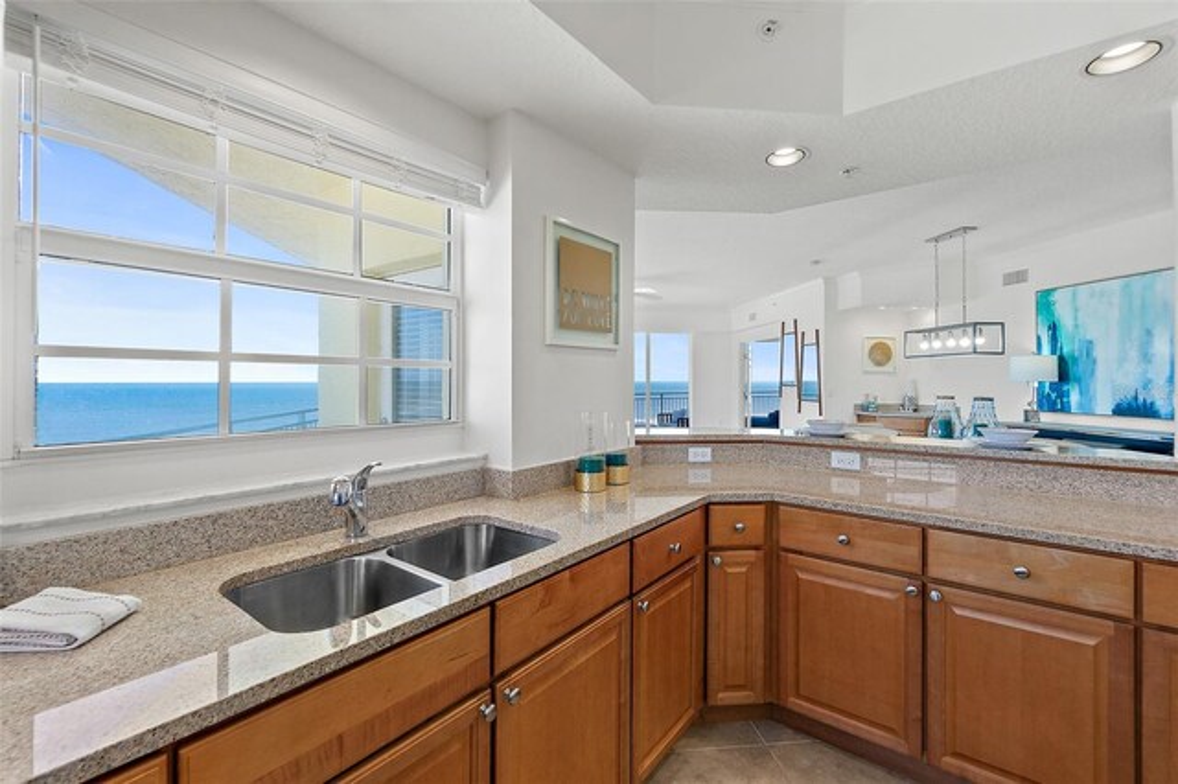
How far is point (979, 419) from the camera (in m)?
2.91
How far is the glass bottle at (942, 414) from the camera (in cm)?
293.6
